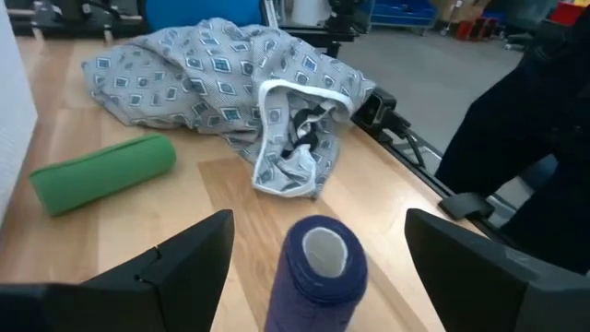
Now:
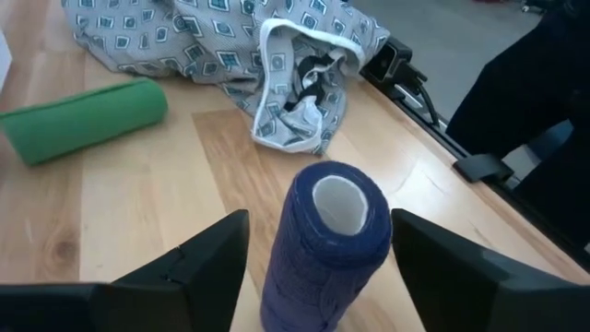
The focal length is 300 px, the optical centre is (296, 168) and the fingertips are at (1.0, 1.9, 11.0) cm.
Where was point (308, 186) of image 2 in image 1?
[299, 236]
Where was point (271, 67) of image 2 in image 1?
[269, 121]
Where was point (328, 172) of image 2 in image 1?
[316, 225]
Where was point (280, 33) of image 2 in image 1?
[277, 90]
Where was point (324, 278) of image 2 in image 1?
[313, 314]
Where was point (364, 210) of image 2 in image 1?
[344, 257]
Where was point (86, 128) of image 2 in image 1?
[104, 181]
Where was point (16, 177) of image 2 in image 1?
[40, 228]
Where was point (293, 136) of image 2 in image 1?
[290, 182]
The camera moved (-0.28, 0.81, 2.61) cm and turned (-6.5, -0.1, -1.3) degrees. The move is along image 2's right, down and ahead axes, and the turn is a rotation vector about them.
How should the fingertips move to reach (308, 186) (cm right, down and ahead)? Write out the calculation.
In image 1: (299, 236)
Lens distortion: small
Corrected for the turn = (299, 236) rotated by (6.5, 0.1, 1.3) degrees = (298, 201)
Shift in y = 201 − 186 = 15 px
Pixels from centre = 201 − 168 = 33 px
Depth = (focal length × move down − pixels from centre × move ahead) ÷ shift = (300 × 0.81 − 33 × 2.61) ÷ 15 = (243 − 86.13) ÷ 15 = 156.87 ÷ 15 = 10.5 cm
Right of the camera = (x − centre x) × depth ÷ focal length = (308 − 296) × 10.5 ÷ 300 = 0.4 cm
Down from the camera = (y − centre y) × depth ÷ focal length = (186 − 168) × 10.5 ÷ 300 = 0.6 cm
From the fingertips = (right, down, depth) − fingertips = (0.4, 0.6, 10.5) − (1.0, 1.9, 11.0) = (-0.6, -1.3, -0.5) cm
Between the fingers? maybe
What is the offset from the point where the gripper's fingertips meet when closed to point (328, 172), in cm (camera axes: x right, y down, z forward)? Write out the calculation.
In image 1: (316, 225)
Lens distortion: small
Corrected for the turn = (316, 225) rotated by (6.5, 0.1, 1.3) degrees = (315, 191)
Shift in y = 191 − 172 = 19 px
Pixels from centre = 191 − 168 = 23 px
Depth = (focal length × move down − pixels from centre × move ahead) ÷ shift = (300 × 0.81 − 23 × 2.61) ÷ 19 = (243 − 60.03) ÷ 19 = 182.97 ÷ 19 = 9.6 cm
Right of the camera = (x − centre x) × depth ÷ focal length = (328 − 296) × 9.6 ÷ 300 = 1.0 cm
Down from the camera = (y − centre y) × depth ÷ focal length = (172 − 168) × 9.6 ÷ 300 = 0.1 cm
From the fingertips = (right, down, depth) − fingertips = (1.0, 0.1, 9.6) − (1.0, 1.9, 11.0) = (0.0, -1.8, -1.4) cm
Between the fingers? no
